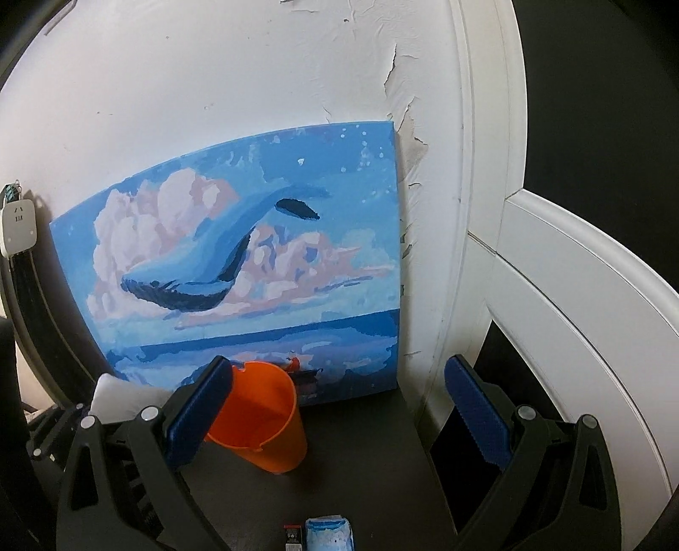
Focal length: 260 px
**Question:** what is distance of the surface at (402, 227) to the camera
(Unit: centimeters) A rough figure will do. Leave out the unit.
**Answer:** 31

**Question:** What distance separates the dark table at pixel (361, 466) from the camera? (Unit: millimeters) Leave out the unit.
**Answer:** 306

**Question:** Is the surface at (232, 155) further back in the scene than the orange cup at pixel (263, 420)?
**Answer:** no

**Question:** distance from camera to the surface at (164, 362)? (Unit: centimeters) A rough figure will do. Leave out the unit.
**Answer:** 32

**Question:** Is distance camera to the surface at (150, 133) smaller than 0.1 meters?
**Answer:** no

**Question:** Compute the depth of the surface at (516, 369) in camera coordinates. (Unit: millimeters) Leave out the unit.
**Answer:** 239

